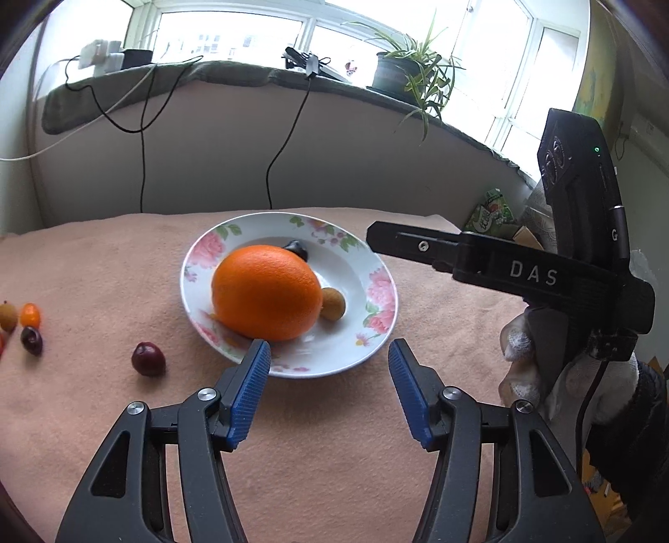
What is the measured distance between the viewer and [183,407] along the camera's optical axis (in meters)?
0.065

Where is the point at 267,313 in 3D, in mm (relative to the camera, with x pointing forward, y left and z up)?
(149, 37, -21)

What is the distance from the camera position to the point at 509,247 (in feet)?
0.264

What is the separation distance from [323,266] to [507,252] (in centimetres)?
19.0

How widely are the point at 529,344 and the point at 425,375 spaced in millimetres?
66

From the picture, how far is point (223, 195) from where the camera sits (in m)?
0.415

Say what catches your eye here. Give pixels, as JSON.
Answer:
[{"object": "potted plant", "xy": [401, 72]}]

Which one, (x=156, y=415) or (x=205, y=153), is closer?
(x=156, y=415)

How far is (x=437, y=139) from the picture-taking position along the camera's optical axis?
0.514 meters

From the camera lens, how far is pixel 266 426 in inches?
5.42

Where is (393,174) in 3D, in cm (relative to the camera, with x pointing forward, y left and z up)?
(54.3, -14.7, 23.7)

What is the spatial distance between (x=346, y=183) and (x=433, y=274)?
0.960ft

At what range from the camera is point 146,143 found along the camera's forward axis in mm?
290

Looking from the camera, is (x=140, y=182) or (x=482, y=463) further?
(x=140, y=182)

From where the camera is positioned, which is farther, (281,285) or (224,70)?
(224,70)

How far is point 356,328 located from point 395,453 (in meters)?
0.101

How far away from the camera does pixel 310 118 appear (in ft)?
1.269

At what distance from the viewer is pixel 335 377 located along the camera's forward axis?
0.178m
